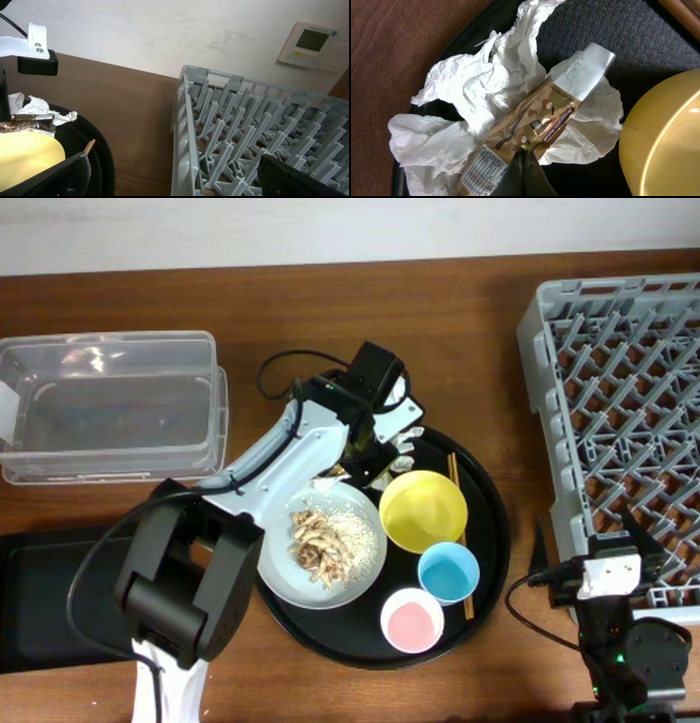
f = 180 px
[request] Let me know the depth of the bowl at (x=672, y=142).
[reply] 12.6 cm
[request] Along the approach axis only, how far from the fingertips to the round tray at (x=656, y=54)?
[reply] 4.6 cm
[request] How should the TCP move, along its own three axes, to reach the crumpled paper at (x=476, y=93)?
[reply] Left by 2.6 cm, then up by 3.2 cm, then forward by 1.8 cm
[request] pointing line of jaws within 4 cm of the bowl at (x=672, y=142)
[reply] Nope
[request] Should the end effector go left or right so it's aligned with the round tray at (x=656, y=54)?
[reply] Right
